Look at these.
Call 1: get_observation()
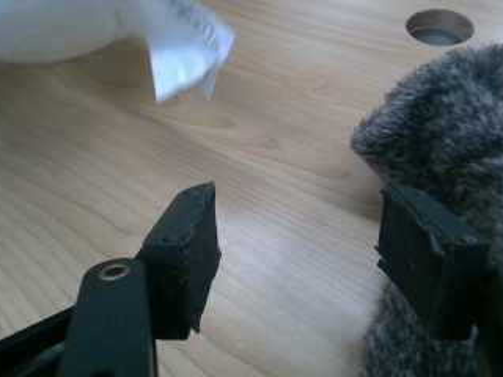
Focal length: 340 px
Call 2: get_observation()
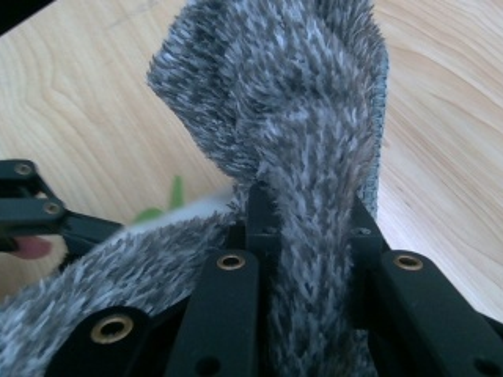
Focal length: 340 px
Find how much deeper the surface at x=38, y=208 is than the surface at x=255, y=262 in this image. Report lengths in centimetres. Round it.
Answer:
8 centimeters
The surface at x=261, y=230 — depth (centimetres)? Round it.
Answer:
8 centimeters
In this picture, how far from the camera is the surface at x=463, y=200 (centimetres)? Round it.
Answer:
19 centimeters
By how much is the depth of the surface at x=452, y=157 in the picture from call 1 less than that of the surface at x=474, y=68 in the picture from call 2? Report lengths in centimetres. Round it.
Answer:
8 centimeters
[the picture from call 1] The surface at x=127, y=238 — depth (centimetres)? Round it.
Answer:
19 centimeters
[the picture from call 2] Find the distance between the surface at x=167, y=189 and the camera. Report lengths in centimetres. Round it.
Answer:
23 centimeters
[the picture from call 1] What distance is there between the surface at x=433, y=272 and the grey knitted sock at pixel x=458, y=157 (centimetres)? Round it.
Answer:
8 centimeters
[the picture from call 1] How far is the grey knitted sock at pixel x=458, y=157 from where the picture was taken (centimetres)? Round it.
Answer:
13 centimeters
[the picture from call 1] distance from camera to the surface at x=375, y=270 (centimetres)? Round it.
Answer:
16 centimeters
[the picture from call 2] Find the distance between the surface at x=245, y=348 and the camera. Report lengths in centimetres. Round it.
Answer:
5 centimeters
